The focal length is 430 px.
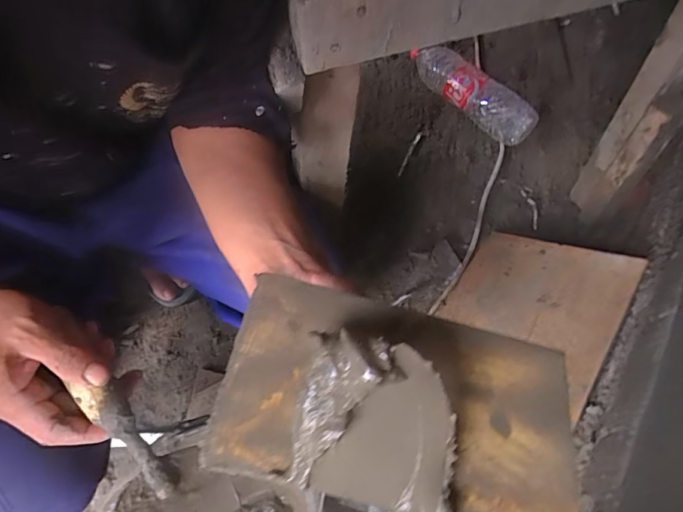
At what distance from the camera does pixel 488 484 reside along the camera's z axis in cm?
16.7

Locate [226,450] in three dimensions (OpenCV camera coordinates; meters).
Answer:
(-0.042, 0.071, 0.155)

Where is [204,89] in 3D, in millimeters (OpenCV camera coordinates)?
(-109, -133, 338)

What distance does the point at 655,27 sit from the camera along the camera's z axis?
44.79 inches

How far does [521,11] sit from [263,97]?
240 mm

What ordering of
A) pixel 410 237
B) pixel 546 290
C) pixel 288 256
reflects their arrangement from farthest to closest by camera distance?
1. pixel 410 237
2. pixel 546 290
3. pixel 288 256

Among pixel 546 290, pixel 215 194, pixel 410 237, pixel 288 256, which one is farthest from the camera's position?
pixel 410 237

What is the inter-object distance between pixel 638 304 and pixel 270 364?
0.65 meters

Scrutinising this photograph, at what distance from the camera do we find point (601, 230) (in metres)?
0.89

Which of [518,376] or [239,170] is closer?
[518,376]

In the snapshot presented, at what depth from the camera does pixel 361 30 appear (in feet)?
1.09

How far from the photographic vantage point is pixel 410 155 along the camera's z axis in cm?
92.1

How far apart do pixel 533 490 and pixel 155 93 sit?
0.33 m

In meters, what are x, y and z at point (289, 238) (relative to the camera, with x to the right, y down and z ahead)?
(-0.036, -0.012, 0.291)

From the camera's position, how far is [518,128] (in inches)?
36.11

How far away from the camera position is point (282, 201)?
31.4 centimetres

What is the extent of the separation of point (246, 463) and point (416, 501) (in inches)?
2.48

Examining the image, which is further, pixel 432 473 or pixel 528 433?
pixel 528 433

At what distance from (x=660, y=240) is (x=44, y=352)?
826mm

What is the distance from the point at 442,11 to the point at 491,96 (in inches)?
25.28

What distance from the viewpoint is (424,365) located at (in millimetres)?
148

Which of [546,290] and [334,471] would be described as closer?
[334,471]

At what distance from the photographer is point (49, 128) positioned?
0.918 feet
